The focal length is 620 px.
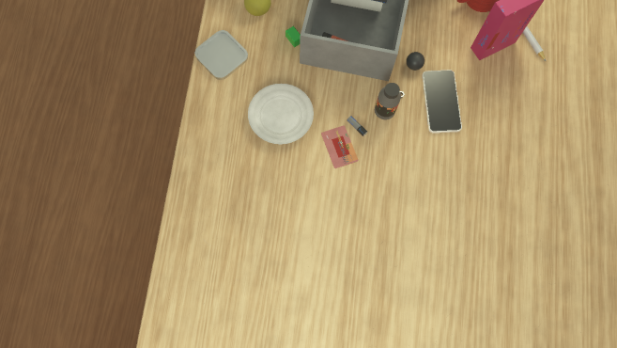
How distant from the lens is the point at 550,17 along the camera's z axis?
4.722ft

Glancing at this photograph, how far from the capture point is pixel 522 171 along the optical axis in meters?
1.325

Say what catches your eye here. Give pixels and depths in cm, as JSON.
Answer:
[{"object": "tray", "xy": [221, 55], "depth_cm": 138.8}, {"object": "ball", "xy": [415, 60], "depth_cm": 135.6}]

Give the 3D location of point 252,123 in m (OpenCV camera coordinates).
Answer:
(-0.121, -0.107, 1.325)

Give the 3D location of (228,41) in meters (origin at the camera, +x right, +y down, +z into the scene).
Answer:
(-0.180, -0.298, 1.399)

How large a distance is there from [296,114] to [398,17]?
331mm

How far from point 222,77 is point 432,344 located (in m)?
0.703

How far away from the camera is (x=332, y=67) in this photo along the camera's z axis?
137.4 centimetres

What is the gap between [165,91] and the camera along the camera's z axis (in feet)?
7.641

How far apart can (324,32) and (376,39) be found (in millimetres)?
118

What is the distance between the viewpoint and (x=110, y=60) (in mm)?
2363

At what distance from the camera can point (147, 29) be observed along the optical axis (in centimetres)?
240.9

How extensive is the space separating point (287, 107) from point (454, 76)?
367mm

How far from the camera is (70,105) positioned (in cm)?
230.1

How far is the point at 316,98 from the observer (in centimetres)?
136.4
